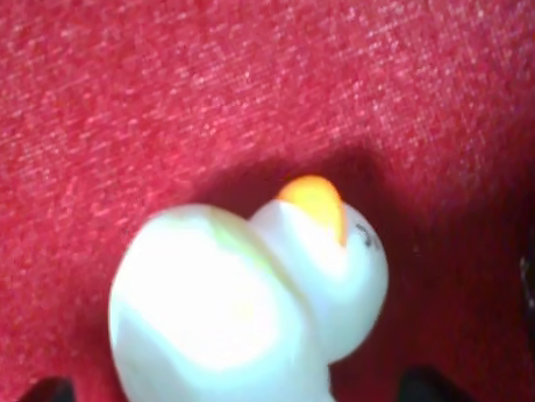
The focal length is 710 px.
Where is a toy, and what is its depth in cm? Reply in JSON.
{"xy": [233, 312], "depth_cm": 9.7}
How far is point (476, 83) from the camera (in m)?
0.112
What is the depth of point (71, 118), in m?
0.120
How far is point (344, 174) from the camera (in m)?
0.119
